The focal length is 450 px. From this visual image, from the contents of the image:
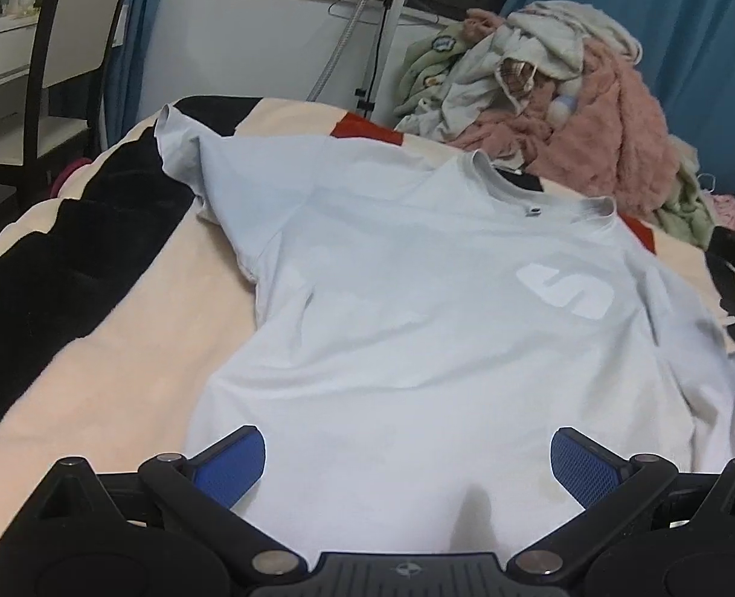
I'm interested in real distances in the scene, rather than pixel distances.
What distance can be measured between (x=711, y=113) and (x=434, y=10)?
1201 millimetres

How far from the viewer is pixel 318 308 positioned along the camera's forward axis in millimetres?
270

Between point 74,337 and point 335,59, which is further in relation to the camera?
point 335,59

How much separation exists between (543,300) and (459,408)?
6.66 inches

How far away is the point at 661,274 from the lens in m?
0.474

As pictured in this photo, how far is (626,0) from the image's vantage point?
3.882ft

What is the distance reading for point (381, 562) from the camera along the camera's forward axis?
58mm

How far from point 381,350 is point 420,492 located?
87mm

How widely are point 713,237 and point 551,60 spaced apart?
0.697 meters

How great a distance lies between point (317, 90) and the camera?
130.1 centimetres

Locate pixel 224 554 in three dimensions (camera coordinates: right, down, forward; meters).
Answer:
(-0.024, 0.040, 0.062)

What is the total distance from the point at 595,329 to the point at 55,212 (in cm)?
43.6

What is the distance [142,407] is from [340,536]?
0.114 metres

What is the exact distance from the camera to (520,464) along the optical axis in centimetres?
21.8

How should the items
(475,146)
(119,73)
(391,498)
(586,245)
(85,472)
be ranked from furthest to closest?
(119,73)
(475,146)
(586,245)
(391,498)
(85,472)

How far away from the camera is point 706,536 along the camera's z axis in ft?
0.167

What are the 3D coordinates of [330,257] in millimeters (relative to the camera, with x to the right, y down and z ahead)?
(-26, -28, 314)

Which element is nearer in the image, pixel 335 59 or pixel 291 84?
pixel 335 59

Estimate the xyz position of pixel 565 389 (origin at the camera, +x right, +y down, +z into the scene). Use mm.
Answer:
(129, 59, 274)

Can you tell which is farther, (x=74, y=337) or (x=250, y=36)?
(x=250, y=36)

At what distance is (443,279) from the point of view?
0.338m

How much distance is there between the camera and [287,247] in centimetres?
30.5

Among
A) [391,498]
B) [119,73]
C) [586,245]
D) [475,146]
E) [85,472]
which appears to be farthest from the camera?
[119,73]
